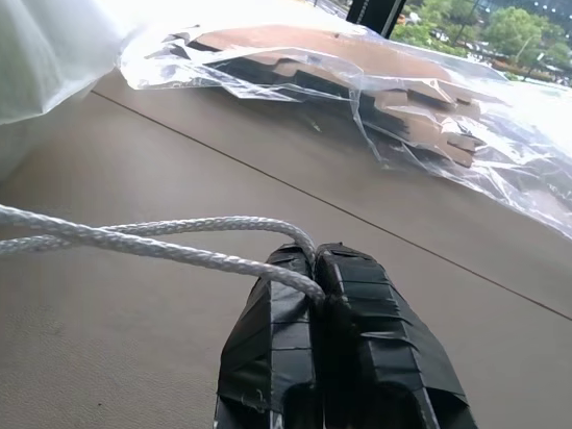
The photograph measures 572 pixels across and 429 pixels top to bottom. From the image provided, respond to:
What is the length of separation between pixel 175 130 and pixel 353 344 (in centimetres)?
20.0

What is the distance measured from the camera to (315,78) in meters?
0.296

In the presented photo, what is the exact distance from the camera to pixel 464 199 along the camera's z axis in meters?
0.271

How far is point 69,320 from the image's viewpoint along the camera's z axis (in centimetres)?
12.9

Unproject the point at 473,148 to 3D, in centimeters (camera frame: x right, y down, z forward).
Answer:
(13.3, -4.7, 30.0)

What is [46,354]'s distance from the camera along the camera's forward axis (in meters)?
0.119

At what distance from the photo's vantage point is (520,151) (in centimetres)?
30.1

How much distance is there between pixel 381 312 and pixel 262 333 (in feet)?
0.064

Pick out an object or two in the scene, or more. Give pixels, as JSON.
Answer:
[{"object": "bag", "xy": [11, 66]}]

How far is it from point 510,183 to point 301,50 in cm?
17.1

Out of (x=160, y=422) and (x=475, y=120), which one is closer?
(x=160, y=422)

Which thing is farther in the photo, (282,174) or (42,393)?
(282,174)

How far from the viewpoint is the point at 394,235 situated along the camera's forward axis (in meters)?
0.221

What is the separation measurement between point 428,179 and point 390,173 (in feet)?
0.093

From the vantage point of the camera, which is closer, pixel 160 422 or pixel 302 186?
pixel 160 422

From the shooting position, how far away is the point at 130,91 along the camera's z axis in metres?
0.253

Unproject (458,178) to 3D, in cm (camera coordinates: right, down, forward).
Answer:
(11.8, -2.4, 28.7)

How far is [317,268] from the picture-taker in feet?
0.271
